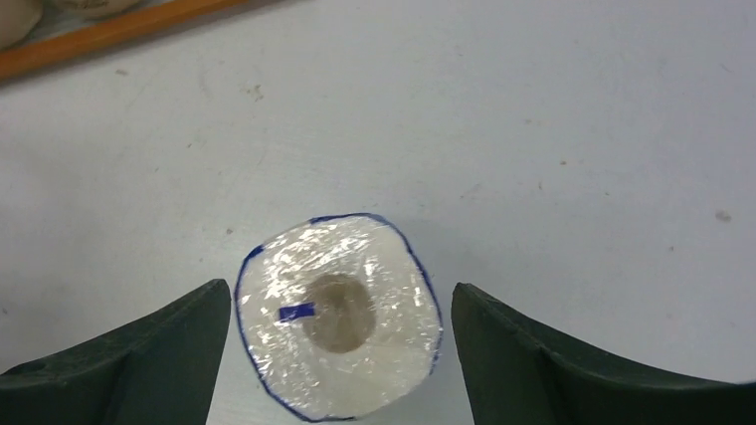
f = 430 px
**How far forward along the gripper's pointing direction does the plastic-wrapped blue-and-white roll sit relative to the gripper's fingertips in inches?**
1.1

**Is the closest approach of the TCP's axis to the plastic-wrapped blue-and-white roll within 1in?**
No.

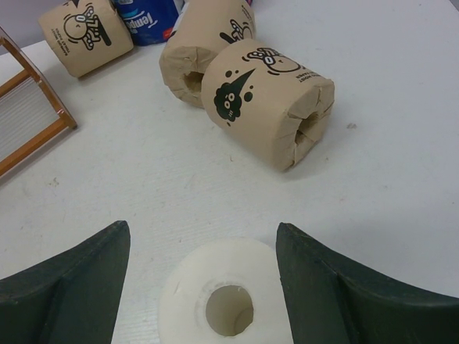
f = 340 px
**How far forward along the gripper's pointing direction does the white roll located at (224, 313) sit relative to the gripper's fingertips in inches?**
0.3

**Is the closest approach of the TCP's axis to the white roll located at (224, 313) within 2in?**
No.

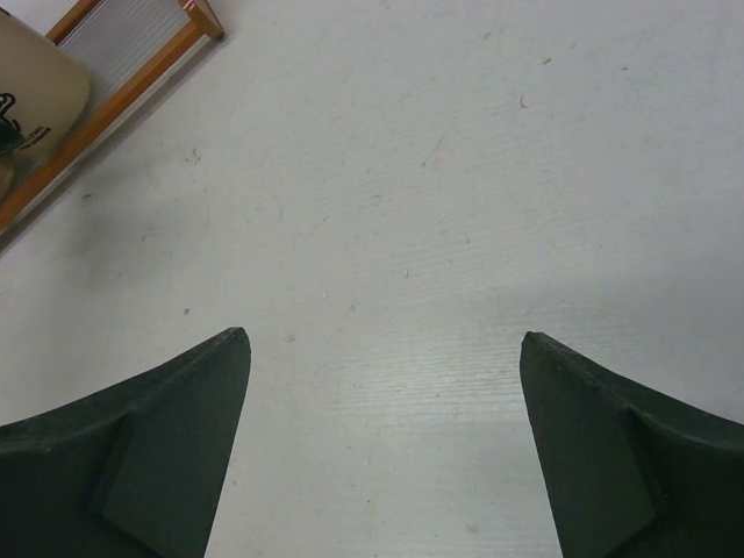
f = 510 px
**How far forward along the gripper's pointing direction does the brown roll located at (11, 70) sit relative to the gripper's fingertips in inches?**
11.7

